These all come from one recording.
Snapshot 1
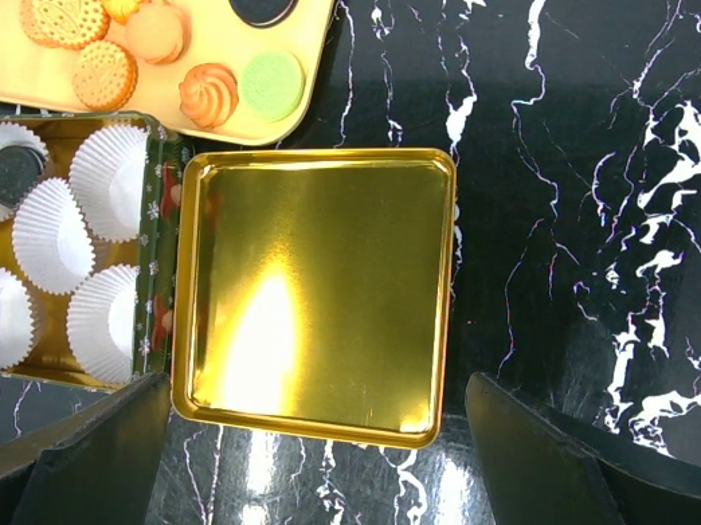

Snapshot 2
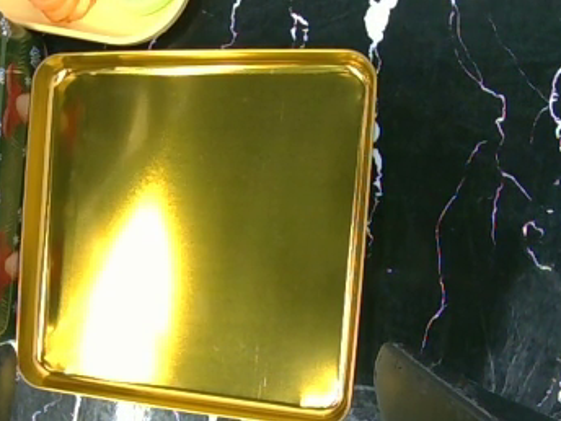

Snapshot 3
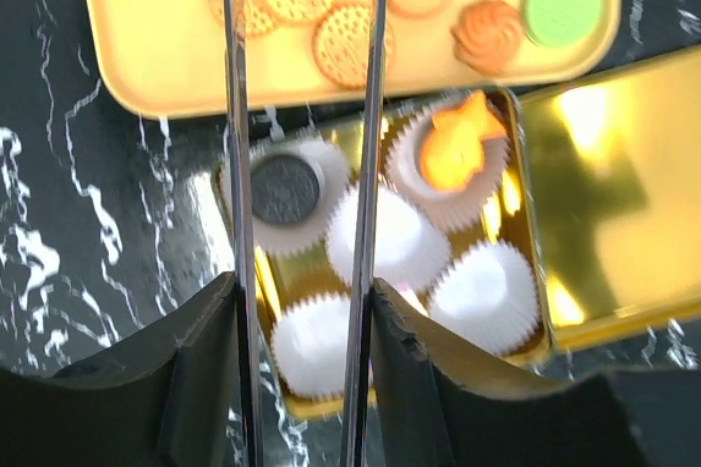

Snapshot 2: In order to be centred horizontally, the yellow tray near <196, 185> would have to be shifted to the right.
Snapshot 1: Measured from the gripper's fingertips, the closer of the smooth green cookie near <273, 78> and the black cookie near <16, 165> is the smooth green cookie.
